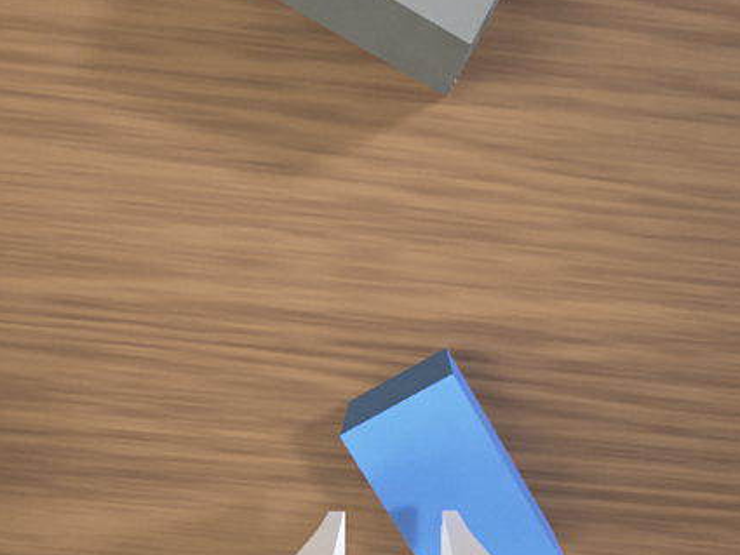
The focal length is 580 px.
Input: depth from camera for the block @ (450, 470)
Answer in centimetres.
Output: approximately 12.6 cm
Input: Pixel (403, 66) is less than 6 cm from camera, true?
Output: no
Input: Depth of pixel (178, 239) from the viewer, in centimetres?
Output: approximately 14.3 cm
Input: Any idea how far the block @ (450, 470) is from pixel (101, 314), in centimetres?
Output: approximately 9.2 cm
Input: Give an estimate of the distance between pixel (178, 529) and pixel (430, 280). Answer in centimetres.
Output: approximately 9.3 cm
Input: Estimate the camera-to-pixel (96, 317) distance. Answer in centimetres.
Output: approximately 14.7 cm
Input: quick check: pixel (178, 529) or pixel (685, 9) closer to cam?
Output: pixel (685, 9)
